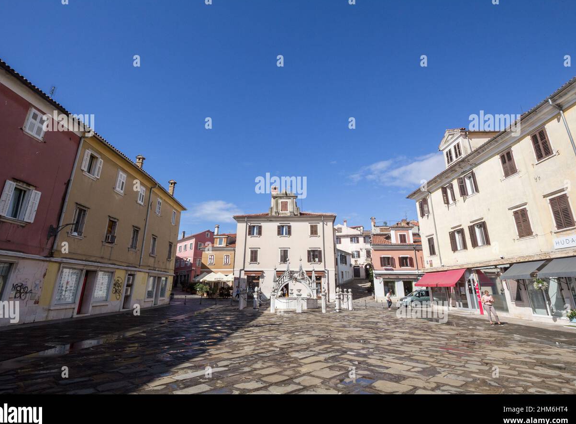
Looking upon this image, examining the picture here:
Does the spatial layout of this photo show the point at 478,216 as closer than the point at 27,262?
No

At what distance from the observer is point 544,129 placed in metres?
14.3

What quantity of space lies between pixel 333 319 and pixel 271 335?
20.6 ft

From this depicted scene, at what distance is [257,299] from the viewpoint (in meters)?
22.6

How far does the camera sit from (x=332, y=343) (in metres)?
8.05

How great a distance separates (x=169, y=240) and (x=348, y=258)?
115 ft

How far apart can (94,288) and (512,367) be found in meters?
18.1

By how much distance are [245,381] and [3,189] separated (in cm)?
1255

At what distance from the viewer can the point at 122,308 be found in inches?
705

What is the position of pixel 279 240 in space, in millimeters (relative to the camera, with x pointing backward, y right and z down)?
(-33034, -1123, 3459)

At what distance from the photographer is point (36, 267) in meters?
11.6

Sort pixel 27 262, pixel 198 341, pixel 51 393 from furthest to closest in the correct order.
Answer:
pixel 27 262 → pixel 198 341 → pixel 51 393

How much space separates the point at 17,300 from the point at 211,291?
2789 centimetres

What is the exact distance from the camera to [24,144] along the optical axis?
36.5 feet

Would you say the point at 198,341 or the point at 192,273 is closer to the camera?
the point at 198,341

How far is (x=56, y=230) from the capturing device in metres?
12.6

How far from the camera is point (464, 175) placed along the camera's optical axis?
1968cm

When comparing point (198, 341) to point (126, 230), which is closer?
point (198, 341)

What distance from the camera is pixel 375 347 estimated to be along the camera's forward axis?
24.6 feet

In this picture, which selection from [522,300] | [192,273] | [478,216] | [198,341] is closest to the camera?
[198,341]

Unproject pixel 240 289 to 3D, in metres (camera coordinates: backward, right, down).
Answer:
(-30.61, -5.36, 8.72)

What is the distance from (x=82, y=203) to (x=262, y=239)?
68.5 ft
